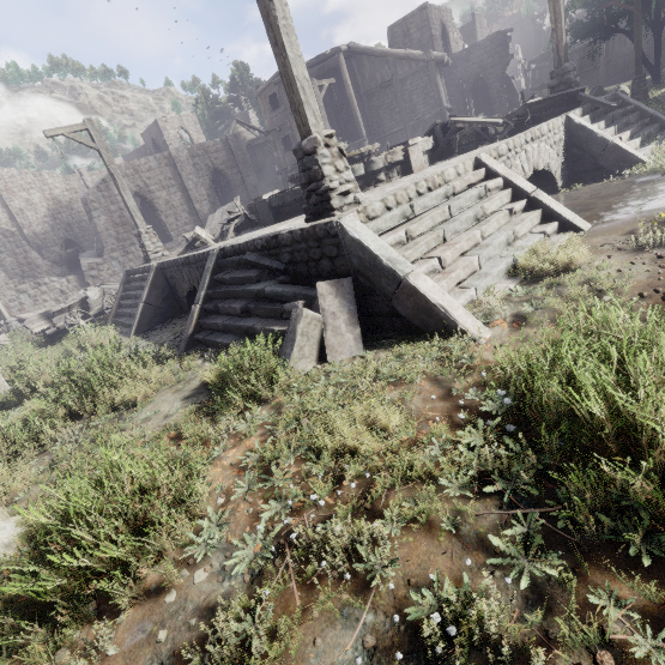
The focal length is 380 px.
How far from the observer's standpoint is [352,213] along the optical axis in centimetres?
527

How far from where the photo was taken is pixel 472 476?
2703 millimetres

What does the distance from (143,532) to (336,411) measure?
75.5 inches

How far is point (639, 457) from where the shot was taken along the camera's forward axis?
229cm

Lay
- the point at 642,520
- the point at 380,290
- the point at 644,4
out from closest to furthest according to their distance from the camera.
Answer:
the point at 642,520 → the point at 380,290 → the point at 644,4

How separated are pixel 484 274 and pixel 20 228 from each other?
48.2 metres

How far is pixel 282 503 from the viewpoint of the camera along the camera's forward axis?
294 cm

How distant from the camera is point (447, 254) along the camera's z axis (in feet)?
17.6

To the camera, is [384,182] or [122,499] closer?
[122,499]

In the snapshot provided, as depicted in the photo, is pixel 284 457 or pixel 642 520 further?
pixel 284 457

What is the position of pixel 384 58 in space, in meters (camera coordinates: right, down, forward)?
(3.42, -18.37, 26.42)

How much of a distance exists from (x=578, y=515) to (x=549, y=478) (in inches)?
19.9

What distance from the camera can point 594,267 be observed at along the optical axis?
16.2 ft

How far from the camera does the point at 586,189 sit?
9.03 m

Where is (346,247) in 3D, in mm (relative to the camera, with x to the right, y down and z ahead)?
(188, -1141, 5221)

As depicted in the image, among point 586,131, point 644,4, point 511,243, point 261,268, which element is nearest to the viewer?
point 511,243

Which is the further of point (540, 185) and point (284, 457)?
point (540, 185)

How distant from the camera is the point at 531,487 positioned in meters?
2.47

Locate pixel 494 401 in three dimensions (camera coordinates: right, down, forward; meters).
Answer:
(1.35, 0.59, 3.24)

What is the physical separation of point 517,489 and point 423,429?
0.94 metres

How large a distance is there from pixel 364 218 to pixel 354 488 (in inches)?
150

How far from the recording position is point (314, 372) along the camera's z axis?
4.92 meters

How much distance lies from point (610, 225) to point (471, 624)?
22.0ft
